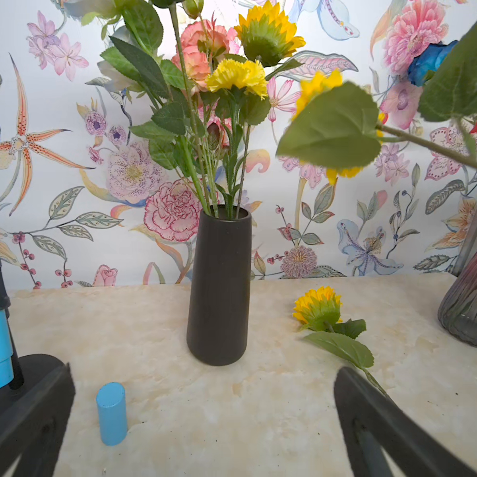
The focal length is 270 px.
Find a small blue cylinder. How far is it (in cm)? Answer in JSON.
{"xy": [112, 413], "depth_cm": 28.0}
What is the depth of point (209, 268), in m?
0.35
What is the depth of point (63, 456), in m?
0.28
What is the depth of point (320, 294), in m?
0.46
